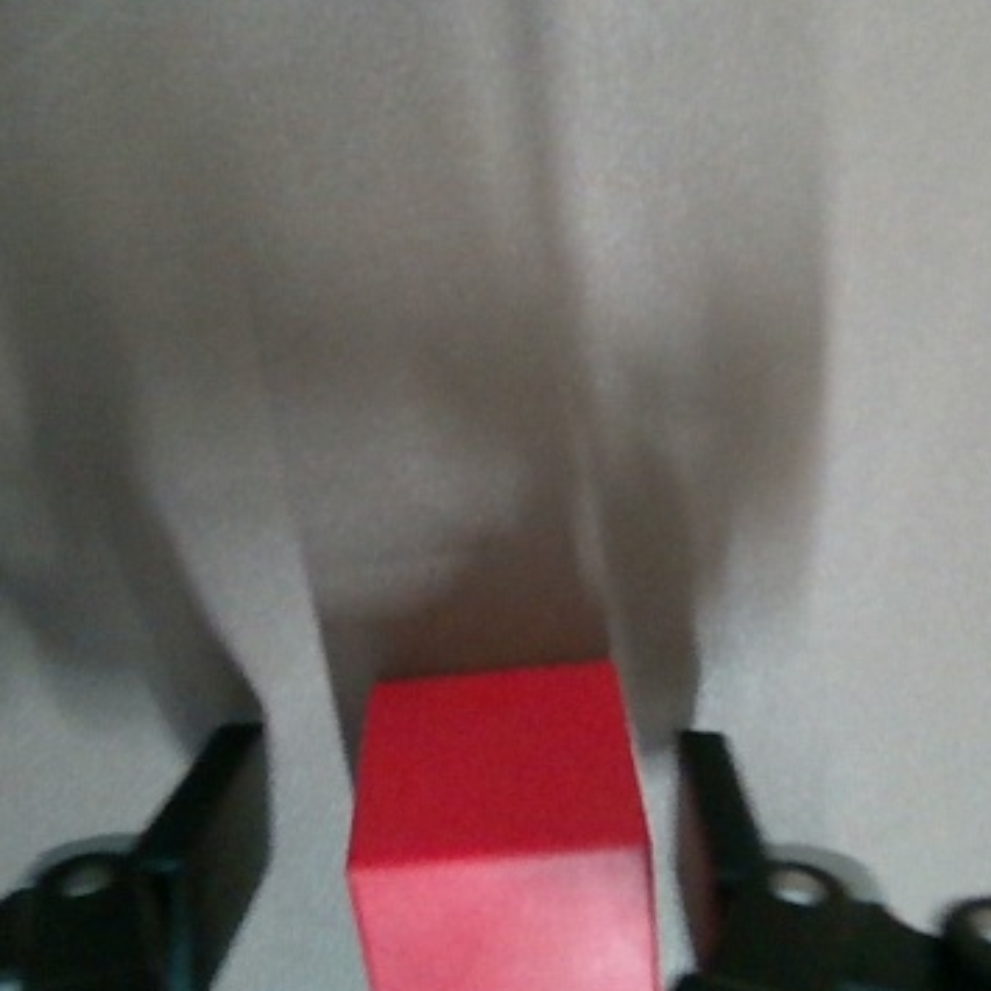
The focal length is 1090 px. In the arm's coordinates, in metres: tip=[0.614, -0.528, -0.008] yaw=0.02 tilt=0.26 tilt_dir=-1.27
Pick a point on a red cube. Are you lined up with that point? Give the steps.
Red cube: pixel (503, 883)
Spot straight below the gripper: (471, 828)
Error right in the image: about 0.003 m
Error up in the image: about 0.024 m (measured parallel to the ground, though from here the point appears below the landing spot)
Image right, in the arm's axes = (cos(yaw), sin(yaw)) = (cos(0.02), sin(0.02)) = (1.000, 0.020)
Image up, in the arm's axes = (-sin(yaw), cos(yaw)) = (-0.020, 1.000)
Move = error right * image right + error up * image up = 0.003 * (1.000, 0.020) + 0.024 * (-0.020, 1.000) = (0.003, 0.024) m
Goal = tip + move = (0.614, -0.528) + (0.003, 0.024) = (0.617, -0.504) m
Distance to move = sqrt(0.003^2 + 0.024^2) = 0.024 m
Lined up (within 0.02 m)? 0.024 >= 0.02, so no
